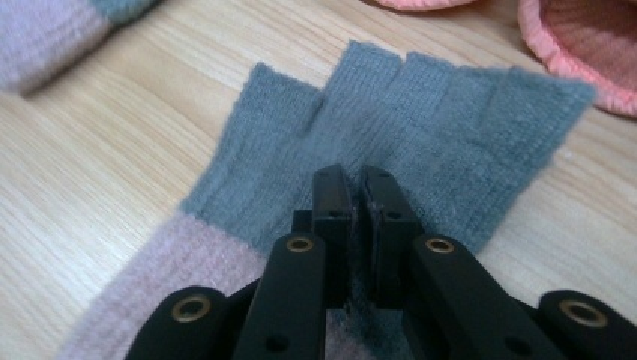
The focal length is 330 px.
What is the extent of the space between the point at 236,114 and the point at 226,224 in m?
0.044

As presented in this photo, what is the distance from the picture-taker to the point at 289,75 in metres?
0.141

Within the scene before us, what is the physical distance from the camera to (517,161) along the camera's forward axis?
9.0 centimetres

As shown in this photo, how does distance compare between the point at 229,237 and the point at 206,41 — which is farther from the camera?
the point at 206,41

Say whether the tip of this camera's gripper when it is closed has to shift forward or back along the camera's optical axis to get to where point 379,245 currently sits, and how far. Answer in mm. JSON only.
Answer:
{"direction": "back", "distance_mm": 38}

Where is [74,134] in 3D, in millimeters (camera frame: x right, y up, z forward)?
(-101, 19, 135)

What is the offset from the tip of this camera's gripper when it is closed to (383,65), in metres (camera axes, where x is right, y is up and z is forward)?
(0.015, 0.048, 0.007)

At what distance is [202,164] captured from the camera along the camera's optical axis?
0.418 ft

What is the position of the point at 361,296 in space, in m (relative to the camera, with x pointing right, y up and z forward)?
(0.011, -0.030, 0.084)

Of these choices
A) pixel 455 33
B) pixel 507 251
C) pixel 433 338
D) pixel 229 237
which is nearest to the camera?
pixel 433 338

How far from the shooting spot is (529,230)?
0.114m

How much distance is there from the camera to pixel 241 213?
0.094 m

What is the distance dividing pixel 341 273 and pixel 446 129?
0.184 feet

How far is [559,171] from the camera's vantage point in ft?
0.400

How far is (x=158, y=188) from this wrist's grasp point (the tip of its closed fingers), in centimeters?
7.1

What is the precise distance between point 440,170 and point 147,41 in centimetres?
14.4

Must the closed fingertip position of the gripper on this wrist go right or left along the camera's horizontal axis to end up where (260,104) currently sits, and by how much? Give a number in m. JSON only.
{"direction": "left", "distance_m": 0.028}

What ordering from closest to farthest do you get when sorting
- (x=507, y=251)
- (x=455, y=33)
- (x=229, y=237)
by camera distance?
(x=229, y=237), (x=507, y=251), (x=455, y=33)

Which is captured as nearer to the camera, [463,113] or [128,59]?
[463,113]

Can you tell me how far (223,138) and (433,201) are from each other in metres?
0.079

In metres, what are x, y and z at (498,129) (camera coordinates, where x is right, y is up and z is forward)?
(0.051, 0.014, 0.093)

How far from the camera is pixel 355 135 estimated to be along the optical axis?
102 mm

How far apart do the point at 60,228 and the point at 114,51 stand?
8.4cm

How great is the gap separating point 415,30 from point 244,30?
0.080 meters

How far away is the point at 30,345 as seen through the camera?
10.5 centimetres

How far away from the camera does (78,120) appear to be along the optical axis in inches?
5.41
